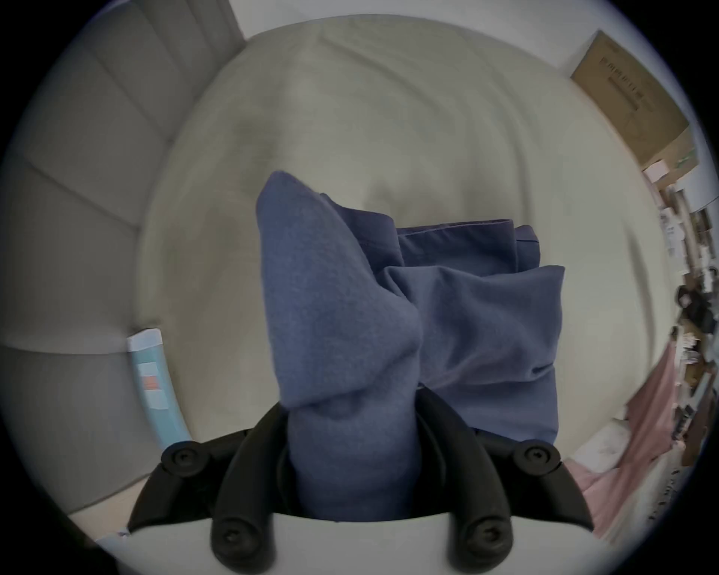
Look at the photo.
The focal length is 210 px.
I want to know how far the point at <471, 217> is from the camera. Say it as you would aloud.
Answer: fifteen centimetres
Estimate the real-world distance between the point at <440, 145> and the point at <428, 410>. Say it as you would aloud.
Answer: twenty-two centimetres
Could you check if the point at <452, 120> is closer to the camera than 40 centimetres? Return a boolean.
Answer: true
Please determine how far apart the point at <471, 217> and the point at <391, 243> are. Say it as you would aloud.
Answer: seven centimetres
What's the distance to the point at <189, 316> from the camera position? Say it as you would aloud.
Answer: sixteen centimetres
Compared to the point at <428, 410>, how much farther from the lens is the point at <391, 243>? Say it as you would aloud.
Answer: eight centimetres
Does the point at <440, 145> lie beyond 34 centimetres of the camera? Return a boolean.
Answer: false
How far are the point at <189, 316> and the point at <452, 120> from each other? Say it as you would aloud.
Answer: thirty-four centimetres
